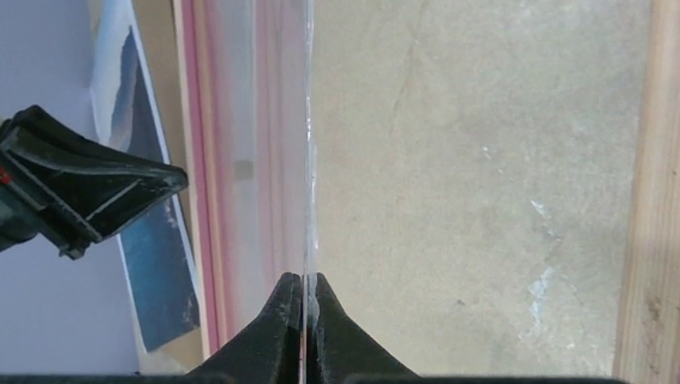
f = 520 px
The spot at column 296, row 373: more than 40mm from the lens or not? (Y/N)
Y
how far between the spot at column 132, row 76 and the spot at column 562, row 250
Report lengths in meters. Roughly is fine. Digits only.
0.49
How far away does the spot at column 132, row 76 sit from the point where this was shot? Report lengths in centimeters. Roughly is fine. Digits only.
54
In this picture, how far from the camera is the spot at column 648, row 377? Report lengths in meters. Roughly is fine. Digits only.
0.13
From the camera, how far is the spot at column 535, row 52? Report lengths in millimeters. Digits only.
170
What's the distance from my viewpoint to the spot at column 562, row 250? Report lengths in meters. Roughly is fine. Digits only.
0.17
